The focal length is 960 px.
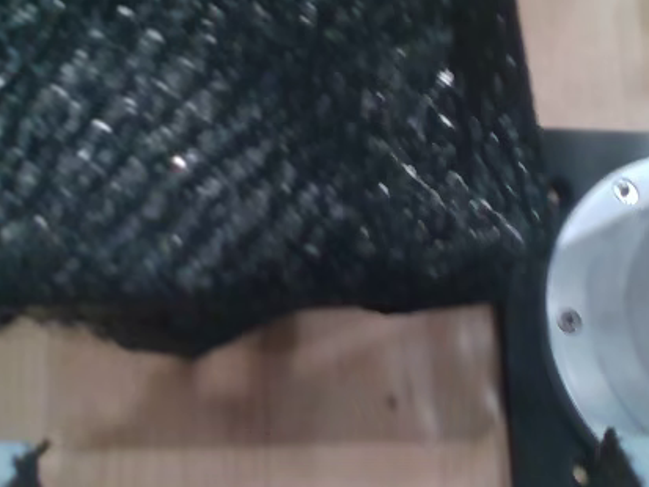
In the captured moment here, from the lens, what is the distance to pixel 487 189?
0.246 metres

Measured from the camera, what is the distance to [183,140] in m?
0.232

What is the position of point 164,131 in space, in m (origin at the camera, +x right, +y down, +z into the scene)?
(-0.039, -0.027, 0.232)

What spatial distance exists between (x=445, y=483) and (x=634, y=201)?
0.119 metres

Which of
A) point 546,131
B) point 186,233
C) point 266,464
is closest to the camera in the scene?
point 186,233

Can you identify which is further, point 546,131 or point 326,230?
point 546,131

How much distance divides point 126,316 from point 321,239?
0.184 feet

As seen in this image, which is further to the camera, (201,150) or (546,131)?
(546,131)

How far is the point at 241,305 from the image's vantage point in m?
0.235

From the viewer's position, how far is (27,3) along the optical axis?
0.234m

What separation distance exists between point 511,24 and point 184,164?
0.101 m

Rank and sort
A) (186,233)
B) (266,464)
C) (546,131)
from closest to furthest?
(186,233) < (266,464) < (546,131)

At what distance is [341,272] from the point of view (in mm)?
233

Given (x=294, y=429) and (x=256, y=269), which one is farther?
(x=294, y=429)

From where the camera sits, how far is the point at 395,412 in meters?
0.324

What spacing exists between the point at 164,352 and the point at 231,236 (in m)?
0.070

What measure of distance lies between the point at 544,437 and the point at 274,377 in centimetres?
9.4

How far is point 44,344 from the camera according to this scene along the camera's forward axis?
308 millimetres

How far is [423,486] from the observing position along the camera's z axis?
321 millimetres

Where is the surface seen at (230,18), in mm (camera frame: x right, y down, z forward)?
(-24, -57, 242)

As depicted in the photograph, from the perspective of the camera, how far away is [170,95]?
0.234 meters

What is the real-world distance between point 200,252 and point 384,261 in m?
0.045

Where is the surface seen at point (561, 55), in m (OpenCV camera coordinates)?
(0.092, -0.073, 0.367)
